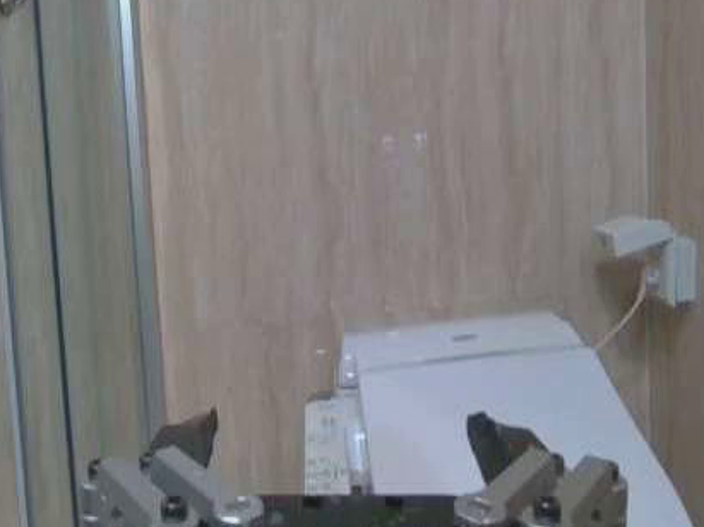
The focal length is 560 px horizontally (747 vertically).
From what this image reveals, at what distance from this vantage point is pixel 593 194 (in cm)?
114.3

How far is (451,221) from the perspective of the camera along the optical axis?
112.4 centimetres

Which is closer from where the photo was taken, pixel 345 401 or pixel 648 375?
pixel 345 401

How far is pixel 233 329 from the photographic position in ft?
3.583

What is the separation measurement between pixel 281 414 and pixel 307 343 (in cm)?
12.0

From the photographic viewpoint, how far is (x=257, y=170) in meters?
1.086

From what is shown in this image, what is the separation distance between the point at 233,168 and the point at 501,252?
550 millimetres

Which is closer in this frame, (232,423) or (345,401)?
(345,401)

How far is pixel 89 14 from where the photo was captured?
87.7 centimetres

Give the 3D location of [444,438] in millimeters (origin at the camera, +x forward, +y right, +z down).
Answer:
(721, 115, 170)

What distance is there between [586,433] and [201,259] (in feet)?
2.365

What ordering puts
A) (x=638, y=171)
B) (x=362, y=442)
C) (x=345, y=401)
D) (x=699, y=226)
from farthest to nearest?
(x=638, y=171), (x=699, y=226), (x=345, y=401), (x=362, y=442)

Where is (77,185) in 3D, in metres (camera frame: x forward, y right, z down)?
(0.799, -0.411, -0.087)

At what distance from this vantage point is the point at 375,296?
111.8 centimetres

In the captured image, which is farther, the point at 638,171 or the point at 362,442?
the point at 638,171

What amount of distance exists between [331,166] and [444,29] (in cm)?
30.2

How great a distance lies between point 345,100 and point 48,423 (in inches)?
26.52

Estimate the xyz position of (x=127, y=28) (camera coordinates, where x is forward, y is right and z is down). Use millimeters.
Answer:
(1008, -423, -330)

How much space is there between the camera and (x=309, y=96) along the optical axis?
42.82 inches

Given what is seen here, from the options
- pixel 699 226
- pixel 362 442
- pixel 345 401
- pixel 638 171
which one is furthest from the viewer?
pixel 638 171

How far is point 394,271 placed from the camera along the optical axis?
1120mm

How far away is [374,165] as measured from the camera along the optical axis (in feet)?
3.623

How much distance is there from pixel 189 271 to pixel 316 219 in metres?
0.263
